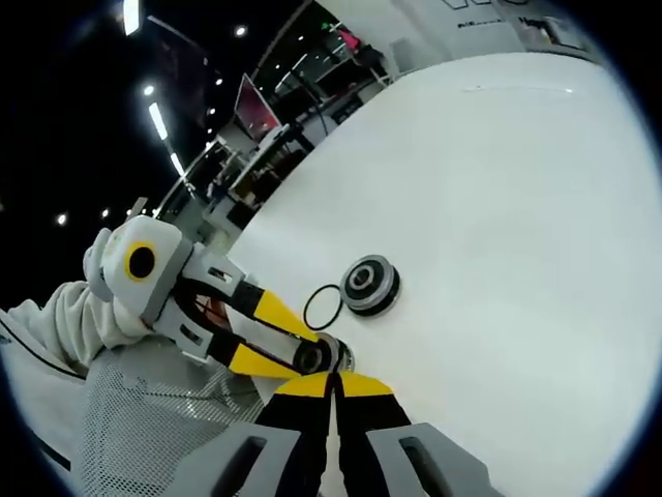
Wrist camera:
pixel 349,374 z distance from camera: 3.8 inches
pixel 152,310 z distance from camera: 4.9 inches
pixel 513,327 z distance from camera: 3.3 inches
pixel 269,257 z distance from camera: 12.8 inches
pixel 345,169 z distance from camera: 13.7 inches
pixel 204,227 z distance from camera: 150.3 inches
